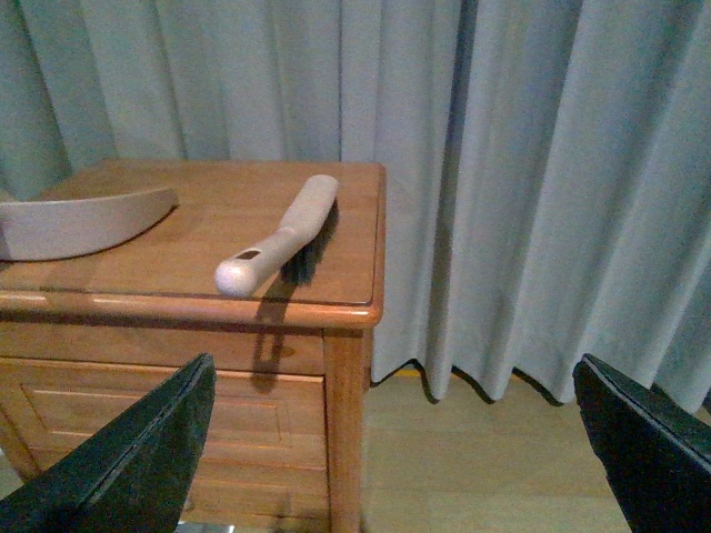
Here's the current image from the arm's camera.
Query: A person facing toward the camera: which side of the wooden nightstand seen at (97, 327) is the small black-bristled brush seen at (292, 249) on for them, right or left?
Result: left
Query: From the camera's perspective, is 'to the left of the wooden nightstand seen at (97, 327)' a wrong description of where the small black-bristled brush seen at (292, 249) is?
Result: yes
